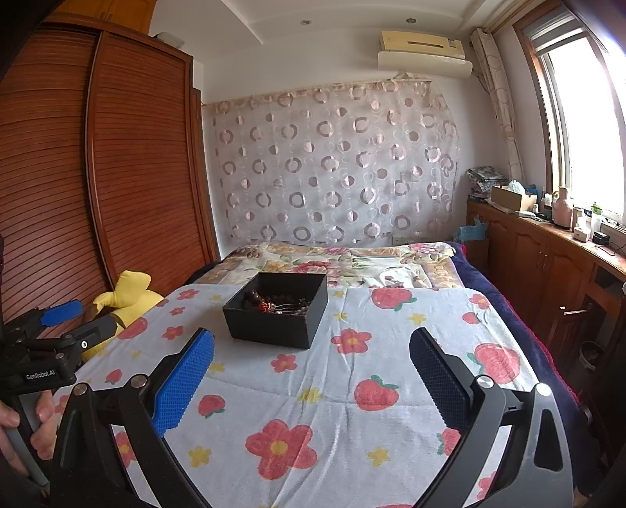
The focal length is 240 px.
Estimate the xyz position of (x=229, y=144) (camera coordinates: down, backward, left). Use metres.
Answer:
(-1.160, -2.053, 0.801)

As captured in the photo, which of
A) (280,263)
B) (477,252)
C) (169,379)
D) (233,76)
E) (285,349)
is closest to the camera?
(169,379)

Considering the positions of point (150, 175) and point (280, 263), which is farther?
point (280, 263)

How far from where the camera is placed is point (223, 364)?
29.6cm

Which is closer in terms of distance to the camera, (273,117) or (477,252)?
(477,252)

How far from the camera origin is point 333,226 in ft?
7.250

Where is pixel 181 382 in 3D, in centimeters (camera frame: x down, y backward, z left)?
(4.5, -7.3, 4.9)

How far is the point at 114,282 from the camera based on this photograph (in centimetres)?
71.7

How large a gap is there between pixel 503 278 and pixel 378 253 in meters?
0.994

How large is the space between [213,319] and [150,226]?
2.766ft

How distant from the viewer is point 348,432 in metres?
0.191

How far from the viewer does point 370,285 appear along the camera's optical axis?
103.8 centimetres

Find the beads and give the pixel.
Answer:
(274, 303)

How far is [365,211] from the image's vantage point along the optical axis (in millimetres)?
2111

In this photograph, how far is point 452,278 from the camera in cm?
99.4

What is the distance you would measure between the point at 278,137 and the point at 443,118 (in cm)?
153.7

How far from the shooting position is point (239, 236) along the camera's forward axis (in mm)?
2388

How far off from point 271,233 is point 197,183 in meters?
1.095
